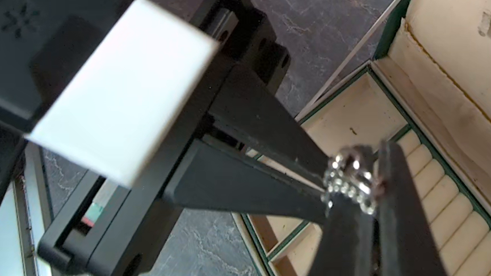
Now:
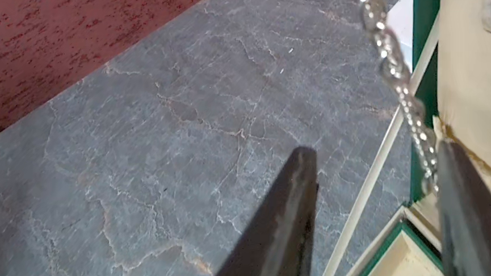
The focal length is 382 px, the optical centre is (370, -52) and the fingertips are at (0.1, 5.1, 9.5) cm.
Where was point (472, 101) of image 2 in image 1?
[428, 16]
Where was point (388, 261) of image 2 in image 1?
[356, 86]
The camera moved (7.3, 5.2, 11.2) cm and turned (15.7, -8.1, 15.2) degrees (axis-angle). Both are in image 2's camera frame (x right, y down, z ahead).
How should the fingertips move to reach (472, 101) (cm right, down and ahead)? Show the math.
In image 1: (428, 16)
Lens distortion: small
Corrected for the turn = (428, 16) rotated by (-15.7, 8.1, -15.2) degrees = (525, 108)
Disparity in x = 525 - 472 = 53 px
Pixels from centre = 525 - 370 = 155 px
Depth = (focal length * move right - pixels from centre * move ahead) / disparity = (382 * 7.3 - 155 * 11.2) / 53 = (2788.6 - 1736) / 53 = 1052.6 / 53 = 19.9 cm
Right of the camera ≈ 5.3 cm
Down from the camera ≈ 7.4 cm
Offset = (right, down, depth) - fingertips = (5.3, 7.4, 19.9) - (0.1, 5.1, 9.5) = (5.2, 2.3, 10.4) cm
Is that point where the fingertips would close? no
